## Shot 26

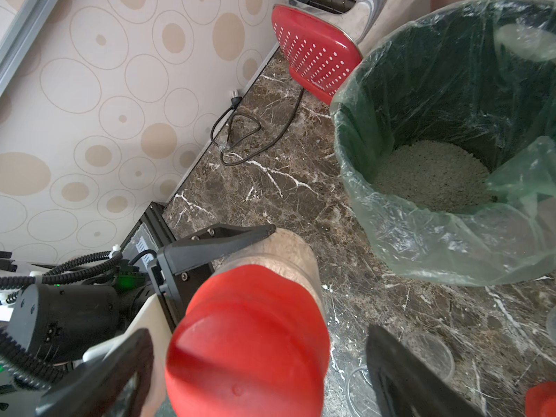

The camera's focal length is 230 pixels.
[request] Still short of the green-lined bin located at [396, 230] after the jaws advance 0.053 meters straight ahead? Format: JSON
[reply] {"estimate": true}
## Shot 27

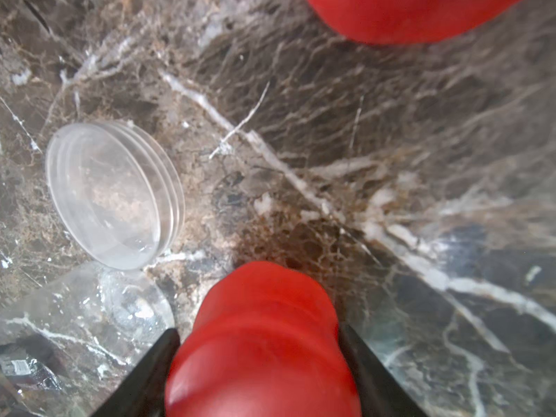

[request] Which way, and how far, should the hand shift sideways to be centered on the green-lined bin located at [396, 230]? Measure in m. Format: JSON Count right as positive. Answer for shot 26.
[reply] {"right_m": 0.119}
